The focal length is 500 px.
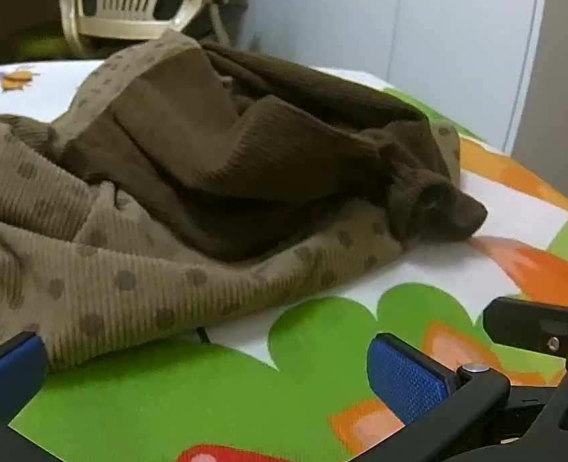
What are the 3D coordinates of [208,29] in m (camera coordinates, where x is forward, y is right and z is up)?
(1.330, -0.201, 0.566)

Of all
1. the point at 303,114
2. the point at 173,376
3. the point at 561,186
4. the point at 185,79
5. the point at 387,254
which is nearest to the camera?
the point at 173,376

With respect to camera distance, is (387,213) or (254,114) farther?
(387,213)

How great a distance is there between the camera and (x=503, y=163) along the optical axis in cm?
44.9

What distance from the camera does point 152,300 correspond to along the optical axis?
20.3 centimetres

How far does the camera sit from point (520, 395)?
0.300ft

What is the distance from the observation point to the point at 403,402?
123mm

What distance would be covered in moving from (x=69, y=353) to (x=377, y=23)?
3.772 ft

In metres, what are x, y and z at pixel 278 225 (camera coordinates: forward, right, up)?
(0.274, -0.003, 0.003)

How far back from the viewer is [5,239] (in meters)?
0.21

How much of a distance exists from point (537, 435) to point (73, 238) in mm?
221

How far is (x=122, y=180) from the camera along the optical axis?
285 millimetres

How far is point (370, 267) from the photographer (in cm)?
28.3

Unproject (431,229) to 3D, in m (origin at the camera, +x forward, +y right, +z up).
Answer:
(0.317, 0.095, 0.000)

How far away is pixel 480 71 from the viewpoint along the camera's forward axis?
893 mm

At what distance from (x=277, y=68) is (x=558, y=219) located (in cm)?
26.3

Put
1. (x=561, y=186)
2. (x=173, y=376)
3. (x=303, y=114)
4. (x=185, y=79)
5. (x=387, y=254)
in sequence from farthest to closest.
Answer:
(x=561, y=186), (x=185, y=79), (x=387, y=254), (x=303, y=114), (x=173, y=376)

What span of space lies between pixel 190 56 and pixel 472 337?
287mm

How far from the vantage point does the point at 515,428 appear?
88mm

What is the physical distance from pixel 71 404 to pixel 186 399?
4.8cm

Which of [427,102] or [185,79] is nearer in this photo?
[185,79]

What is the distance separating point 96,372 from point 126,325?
0.089ft

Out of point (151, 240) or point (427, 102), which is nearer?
point (151, 240)
